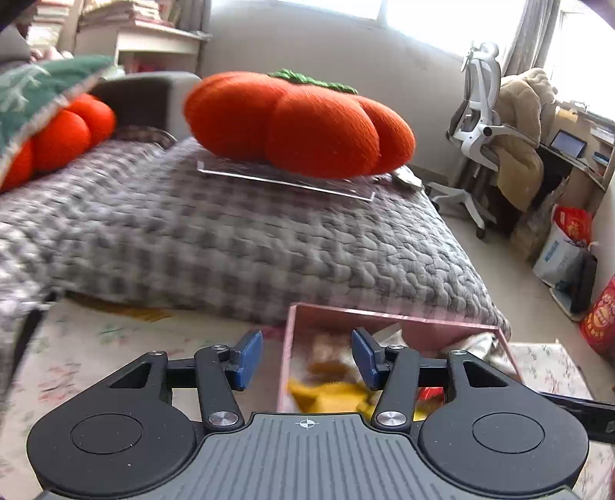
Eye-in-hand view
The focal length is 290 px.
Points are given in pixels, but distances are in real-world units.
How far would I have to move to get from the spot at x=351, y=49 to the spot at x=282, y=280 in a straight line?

Roughly 196.1 cm.

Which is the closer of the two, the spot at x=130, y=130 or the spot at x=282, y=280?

The spot at x=282, y=280.

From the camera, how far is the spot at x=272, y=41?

Roughly 145.8 cm.

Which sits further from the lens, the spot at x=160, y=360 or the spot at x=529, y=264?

The spot at x=529, y=264.

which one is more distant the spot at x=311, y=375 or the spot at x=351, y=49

The spot at x=351, y=49.

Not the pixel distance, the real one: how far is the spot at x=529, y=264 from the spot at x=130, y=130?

Roughly 200.4 cm.

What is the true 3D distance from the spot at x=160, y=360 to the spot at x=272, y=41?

Roughly 205.2 cm.

